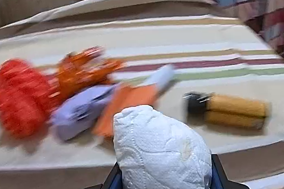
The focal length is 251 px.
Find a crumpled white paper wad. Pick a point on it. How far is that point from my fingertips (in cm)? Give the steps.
Where the fingertips would meet: pixel (163, 168), depth ≈ 13.1 cm
Crumpled white paper wad: pixel (163, 172), depth ≈ 9.4 cm
Forward = object depth - fingertip depth = 9.4 - 13.1 = -3.7 cm
Right of the fingertips ≈ 0.0 cm
Down from the fingertips ≈ -0.8 cm
Distance = √(forward² + right² + down²) = √((-3.7)² + 0.0² + (-0.8)²) = 3.8 cm
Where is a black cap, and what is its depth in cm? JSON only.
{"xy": [197, 105], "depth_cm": 20.3}
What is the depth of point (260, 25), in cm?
73.7
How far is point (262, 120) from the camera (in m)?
0.193
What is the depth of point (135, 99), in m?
0.202
